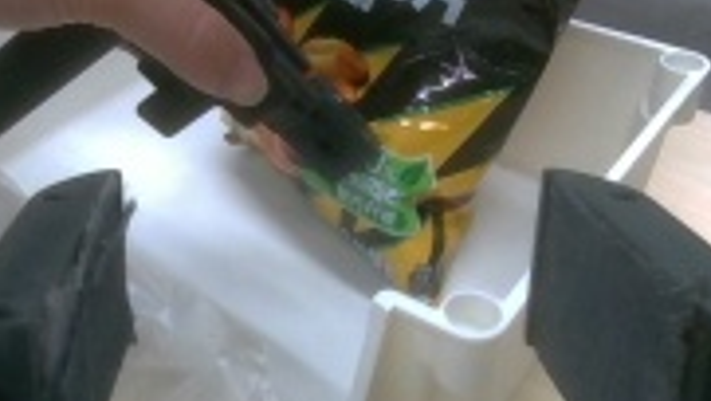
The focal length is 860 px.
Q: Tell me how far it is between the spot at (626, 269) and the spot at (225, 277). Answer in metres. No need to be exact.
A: 0.30 m
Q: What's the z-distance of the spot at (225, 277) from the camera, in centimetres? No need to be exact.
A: 37 cm
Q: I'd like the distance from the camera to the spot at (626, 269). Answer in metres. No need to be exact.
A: 0.08 m
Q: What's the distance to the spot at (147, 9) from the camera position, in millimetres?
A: 219 mm
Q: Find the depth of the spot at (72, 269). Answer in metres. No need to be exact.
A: 0.08 m
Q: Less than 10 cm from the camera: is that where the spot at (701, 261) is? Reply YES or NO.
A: YES
